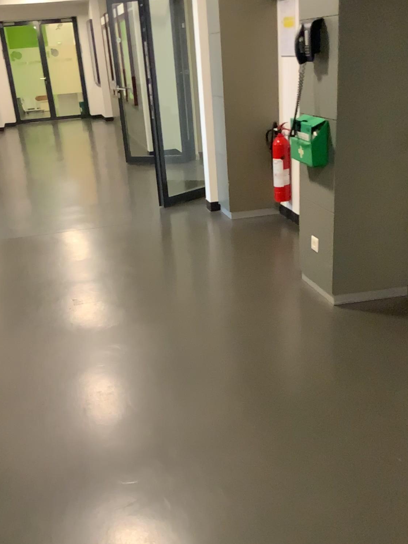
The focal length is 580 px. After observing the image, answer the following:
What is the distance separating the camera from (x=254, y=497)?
204cm

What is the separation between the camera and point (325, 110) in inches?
129

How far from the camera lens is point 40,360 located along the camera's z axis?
10.2 ft

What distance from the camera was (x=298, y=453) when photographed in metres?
2.25

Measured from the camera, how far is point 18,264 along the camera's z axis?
462cm

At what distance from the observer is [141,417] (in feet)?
8.39

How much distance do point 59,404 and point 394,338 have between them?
1.75 meters

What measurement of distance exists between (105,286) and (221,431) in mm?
1888

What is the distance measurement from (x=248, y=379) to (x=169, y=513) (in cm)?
92

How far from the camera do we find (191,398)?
268 cm

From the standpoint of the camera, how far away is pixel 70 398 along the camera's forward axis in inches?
108

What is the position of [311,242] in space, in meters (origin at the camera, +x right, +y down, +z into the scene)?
(0.68, -0.19, 3.69)

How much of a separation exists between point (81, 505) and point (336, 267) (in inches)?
79.0

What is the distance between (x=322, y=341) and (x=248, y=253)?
4.90 ft

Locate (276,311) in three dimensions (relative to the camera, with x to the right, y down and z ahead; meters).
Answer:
(0.43, 0.23, 3.49)

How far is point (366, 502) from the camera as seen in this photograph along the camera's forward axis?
1.98 metres

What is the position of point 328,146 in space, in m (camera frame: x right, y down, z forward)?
(0.69, -0.69, 3.23)

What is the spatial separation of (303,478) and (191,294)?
1864 millimetres
